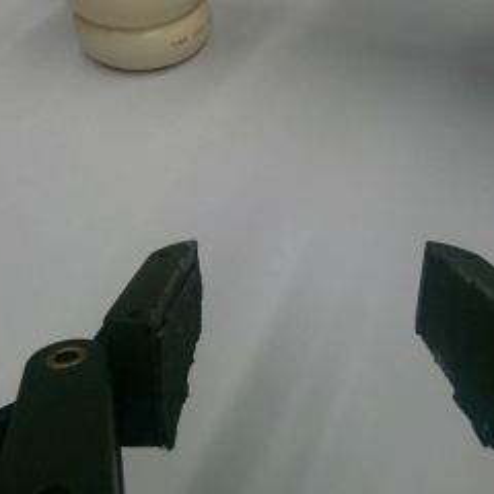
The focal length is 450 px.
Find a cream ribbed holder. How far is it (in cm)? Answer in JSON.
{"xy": [138, 36], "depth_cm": 29.8}
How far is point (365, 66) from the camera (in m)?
0.330
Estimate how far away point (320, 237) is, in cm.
24.2
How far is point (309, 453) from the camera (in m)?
0.181
